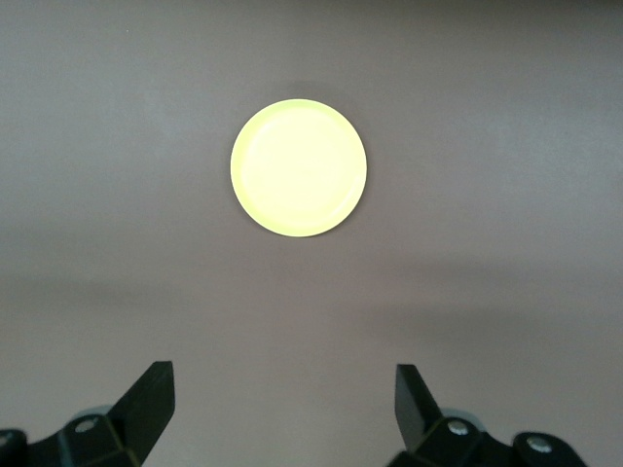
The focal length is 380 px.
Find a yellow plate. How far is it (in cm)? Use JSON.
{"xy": [299, 167], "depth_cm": 53.0}
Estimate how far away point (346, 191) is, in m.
0.53
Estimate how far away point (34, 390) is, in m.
0.59
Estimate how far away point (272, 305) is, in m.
0.56
